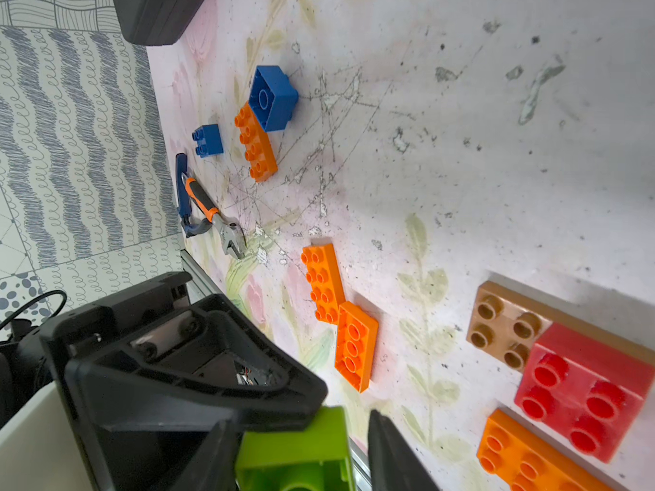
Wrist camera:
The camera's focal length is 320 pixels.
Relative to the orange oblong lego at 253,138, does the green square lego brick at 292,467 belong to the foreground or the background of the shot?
the foreground

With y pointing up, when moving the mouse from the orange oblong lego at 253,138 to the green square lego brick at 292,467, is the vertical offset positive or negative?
negative

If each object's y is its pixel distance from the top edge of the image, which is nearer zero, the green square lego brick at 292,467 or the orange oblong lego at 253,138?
the orange oblong lego

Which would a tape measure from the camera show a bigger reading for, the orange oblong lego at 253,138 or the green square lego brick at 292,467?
the orange oblong lego

